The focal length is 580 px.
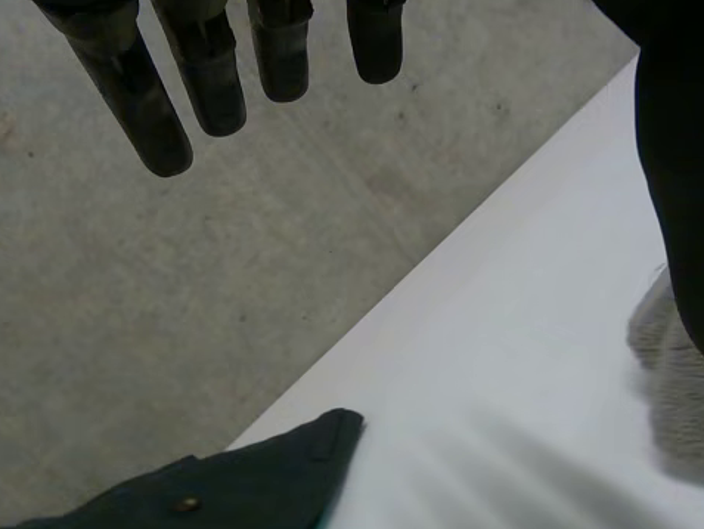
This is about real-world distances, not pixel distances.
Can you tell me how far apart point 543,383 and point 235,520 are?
0.688 ft

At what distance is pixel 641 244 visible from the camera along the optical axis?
388mm

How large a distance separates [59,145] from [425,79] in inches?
16.63

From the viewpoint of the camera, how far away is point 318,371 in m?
0.684

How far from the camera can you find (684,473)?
22.6cm

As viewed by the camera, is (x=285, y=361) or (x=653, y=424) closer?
(x=653, y=424)

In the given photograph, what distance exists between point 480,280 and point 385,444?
197 millimetres

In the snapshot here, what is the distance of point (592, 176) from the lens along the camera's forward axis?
551mm

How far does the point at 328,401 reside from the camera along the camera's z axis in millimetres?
576

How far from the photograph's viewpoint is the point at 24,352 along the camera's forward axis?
2.101 feet

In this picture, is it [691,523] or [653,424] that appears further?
[653,424]

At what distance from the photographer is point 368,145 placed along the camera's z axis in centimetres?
71.9

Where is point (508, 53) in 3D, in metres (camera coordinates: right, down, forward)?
(0.204, -0.273, 0.758)

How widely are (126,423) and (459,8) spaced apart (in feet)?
2.103

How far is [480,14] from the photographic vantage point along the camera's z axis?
74.4cm

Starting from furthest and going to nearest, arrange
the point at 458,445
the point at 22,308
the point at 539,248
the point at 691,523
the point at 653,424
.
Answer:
the point at 22,308, the point at 539,248, the point at 458,445, the point at 653,424, the point at 691,523

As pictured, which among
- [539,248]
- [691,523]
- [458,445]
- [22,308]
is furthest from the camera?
[22,308]

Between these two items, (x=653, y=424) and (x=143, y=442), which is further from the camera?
(x=143, y=442)

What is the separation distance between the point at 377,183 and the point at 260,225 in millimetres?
151

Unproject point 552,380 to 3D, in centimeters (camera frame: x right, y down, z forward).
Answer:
(12.1, 7.0, 33.7)

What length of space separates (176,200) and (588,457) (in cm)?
53.2

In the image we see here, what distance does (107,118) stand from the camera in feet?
2.124

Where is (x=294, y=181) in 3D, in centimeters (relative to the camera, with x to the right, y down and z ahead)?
(-6.7, -9.7, 70.0)
